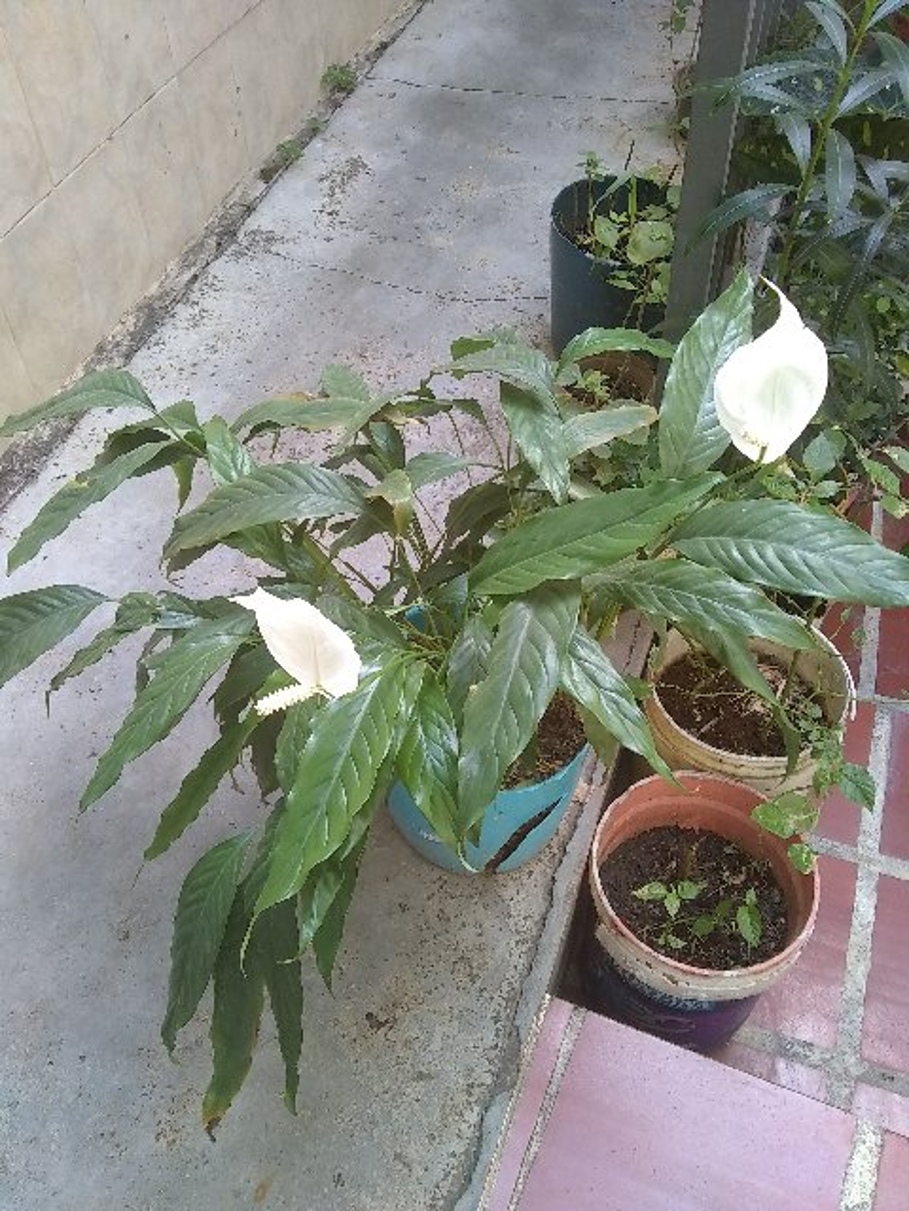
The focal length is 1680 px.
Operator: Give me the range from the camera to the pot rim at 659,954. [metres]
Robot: about 1.47 m
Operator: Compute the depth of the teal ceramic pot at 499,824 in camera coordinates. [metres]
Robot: about 1.48 m
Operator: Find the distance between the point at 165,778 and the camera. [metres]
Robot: about 1.67 m
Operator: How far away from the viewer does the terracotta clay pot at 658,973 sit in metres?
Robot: about 1.46 m
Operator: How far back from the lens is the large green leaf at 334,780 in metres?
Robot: about 1.17 m
